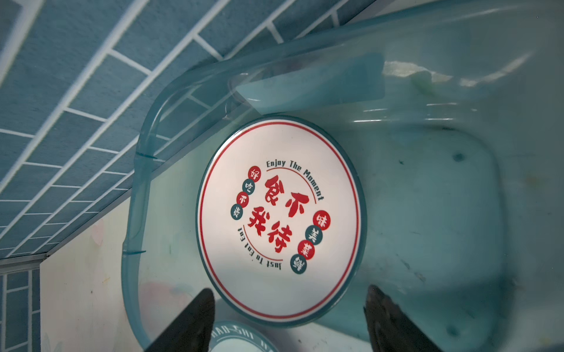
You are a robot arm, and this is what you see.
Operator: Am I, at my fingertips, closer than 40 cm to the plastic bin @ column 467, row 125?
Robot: Yes
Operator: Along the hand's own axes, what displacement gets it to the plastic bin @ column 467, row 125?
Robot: Right 14.9 cm, up 5.5 cm and forward 10.1 cm
